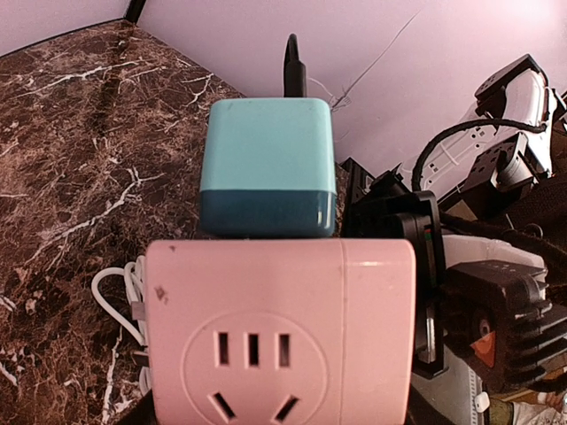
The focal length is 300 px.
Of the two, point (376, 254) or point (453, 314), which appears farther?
point (453, 314)

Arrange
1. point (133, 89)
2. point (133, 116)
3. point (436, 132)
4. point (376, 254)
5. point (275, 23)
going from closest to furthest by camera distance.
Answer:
point (376, 254), point (133, 116), point (133, 89), point (275, 23), point (436, 132)

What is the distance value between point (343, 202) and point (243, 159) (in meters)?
0.57

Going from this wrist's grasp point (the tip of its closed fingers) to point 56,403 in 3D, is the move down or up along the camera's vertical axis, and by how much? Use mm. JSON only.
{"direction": "down", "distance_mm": 116}

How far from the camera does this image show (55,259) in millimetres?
260

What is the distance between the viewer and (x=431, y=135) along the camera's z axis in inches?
27.39

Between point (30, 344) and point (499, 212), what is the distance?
416 millimetres

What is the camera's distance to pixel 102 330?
0.25 m

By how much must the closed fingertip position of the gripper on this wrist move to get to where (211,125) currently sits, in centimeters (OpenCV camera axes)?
(-2.3, -8.2, 0.0)

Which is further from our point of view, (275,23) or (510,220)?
(275,23)

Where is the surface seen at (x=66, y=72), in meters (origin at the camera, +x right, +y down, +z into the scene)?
(-0.365, -0.246, 0.401)

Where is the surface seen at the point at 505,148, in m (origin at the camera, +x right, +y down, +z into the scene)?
(0.200, -0.057, 0.208)

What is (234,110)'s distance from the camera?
0.09 metres

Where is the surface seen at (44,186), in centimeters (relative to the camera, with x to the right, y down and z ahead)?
(-27.8, -3.3, 29.1)

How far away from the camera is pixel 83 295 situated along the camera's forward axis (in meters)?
0.26

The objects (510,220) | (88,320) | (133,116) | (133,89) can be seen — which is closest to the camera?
(510,220)

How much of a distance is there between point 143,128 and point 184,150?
0.250ft

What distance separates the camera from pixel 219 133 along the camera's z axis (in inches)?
3.56

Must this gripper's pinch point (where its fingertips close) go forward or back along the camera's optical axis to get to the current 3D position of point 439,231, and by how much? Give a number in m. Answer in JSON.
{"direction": "forward", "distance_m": 0.047}

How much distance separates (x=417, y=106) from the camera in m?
0.66

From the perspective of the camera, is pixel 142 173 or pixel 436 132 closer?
pixel 142 173

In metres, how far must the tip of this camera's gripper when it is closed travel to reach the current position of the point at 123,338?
0.24

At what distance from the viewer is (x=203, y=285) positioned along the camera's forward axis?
0.198 feet

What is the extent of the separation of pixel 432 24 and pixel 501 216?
0.58m

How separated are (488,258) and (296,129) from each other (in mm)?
92

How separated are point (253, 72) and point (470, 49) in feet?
1.77

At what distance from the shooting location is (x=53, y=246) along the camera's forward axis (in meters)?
0.27
